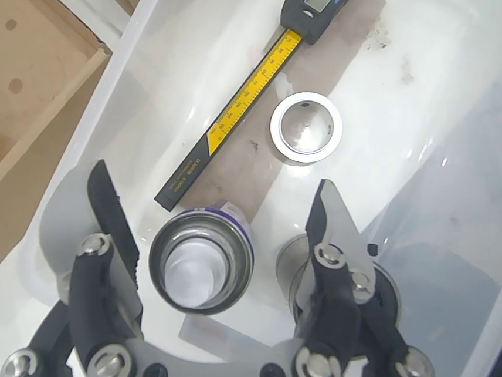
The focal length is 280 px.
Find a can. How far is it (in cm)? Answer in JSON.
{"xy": [202, 251], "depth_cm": 10.5}
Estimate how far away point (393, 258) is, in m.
0.186
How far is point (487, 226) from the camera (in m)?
0.127
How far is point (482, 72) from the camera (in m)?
0.195
